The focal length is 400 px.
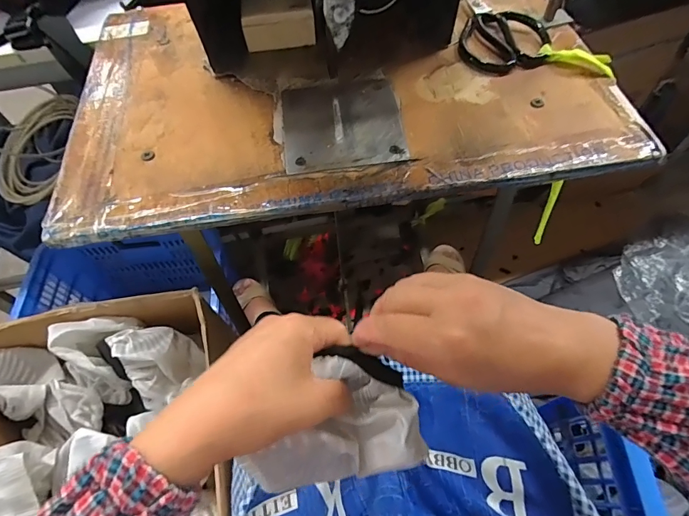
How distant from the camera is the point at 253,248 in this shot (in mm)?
1010

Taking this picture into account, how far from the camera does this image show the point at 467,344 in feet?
0.71

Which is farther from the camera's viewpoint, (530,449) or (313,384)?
(530,449)

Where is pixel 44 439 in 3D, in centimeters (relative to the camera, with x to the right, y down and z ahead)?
(-43.3, 26.3, 57.8)

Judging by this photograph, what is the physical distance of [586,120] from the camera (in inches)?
16.76

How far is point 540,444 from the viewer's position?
0.38 m

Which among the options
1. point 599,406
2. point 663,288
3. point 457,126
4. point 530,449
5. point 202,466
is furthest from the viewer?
point 663,288

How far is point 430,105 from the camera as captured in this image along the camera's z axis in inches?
17.58

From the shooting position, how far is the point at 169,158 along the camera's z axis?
1.389 feet

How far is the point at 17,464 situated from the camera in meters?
0.48

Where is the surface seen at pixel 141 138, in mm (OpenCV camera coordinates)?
(-224, -132, 441)

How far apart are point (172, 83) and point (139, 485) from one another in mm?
448

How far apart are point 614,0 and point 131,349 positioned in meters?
1.40

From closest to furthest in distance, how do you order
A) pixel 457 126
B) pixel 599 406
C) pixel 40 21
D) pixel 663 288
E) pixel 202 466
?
pixel 202 466 < pixel 599 406 < pixel 457 126 < pixel 40 21 < pixel 663 288

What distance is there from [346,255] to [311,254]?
0.364ft

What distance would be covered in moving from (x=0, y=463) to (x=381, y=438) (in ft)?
1.62

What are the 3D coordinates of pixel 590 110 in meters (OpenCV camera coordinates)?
(0.266, -0.159, 0.432)

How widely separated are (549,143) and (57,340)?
62.4 centimetres

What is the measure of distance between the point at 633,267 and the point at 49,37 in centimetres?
140.9

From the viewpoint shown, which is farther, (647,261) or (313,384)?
(647,261)

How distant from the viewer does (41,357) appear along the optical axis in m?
0.57

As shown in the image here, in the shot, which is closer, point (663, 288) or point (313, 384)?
point (313, 384)

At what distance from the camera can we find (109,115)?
0.46 m
